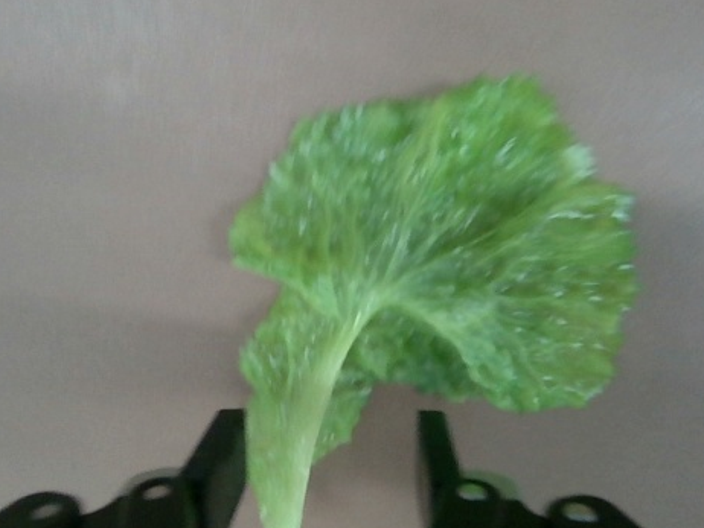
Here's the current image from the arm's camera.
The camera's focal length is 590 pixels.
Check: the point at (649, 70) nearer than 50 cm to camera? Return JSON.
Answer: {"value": true}
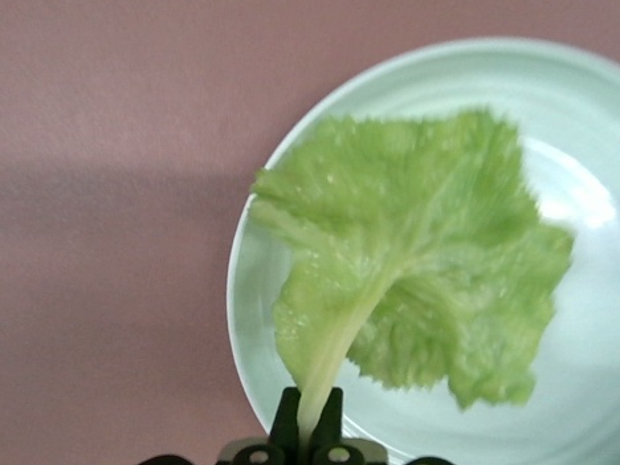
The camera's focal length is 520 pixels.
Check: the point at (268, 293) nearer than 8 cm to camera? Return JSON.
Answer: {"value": false}
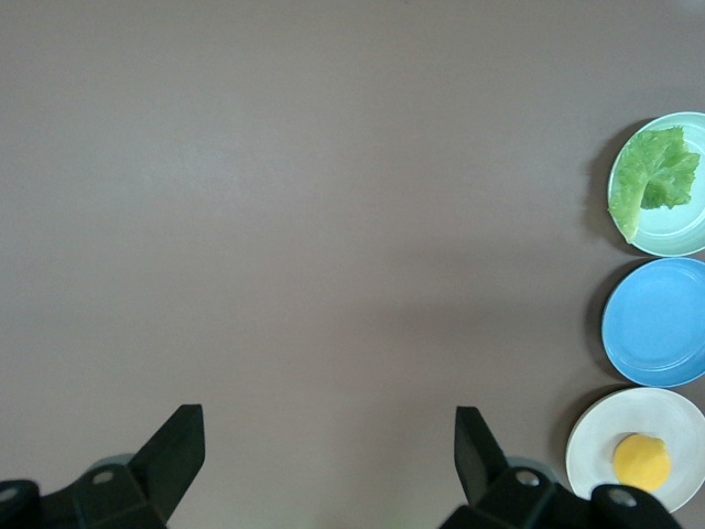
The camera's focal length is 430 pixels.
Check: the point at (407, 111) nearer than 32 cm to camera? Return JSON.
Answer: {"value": false}
